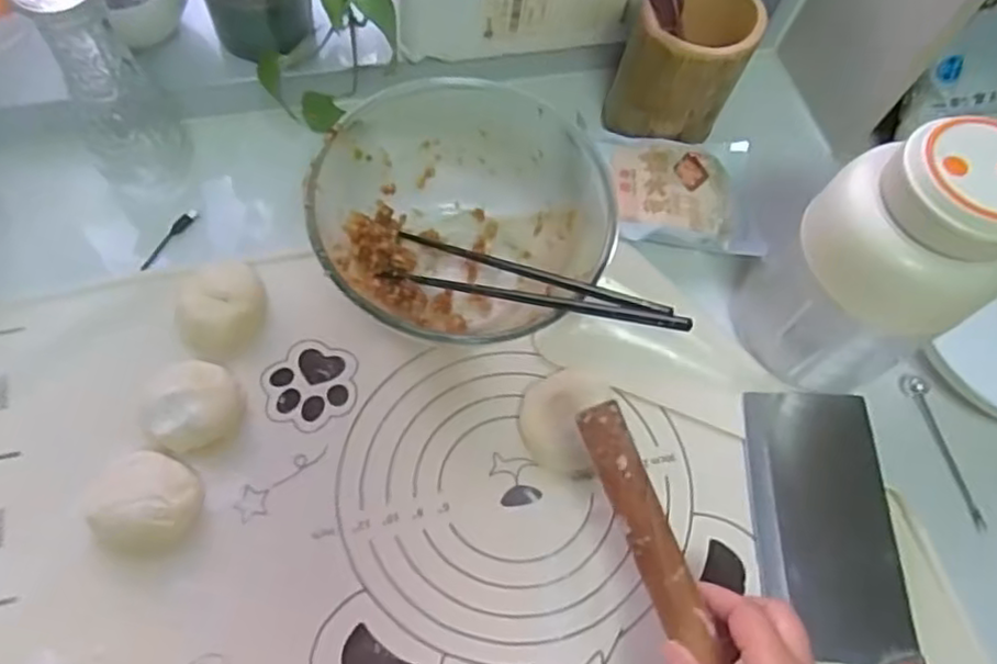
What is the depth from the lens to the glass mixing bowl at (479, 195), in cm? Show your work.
Edge pixels: (305, 211), (618, 211)
Real size across the view ≈ 22.7 cm
Size in pixels = 618 − 305 = 313 px
Focal length ≈ 710 px
Depth = focal length × real size / size in pixels = 710 × 22.7 / 313 = 51.5 cm
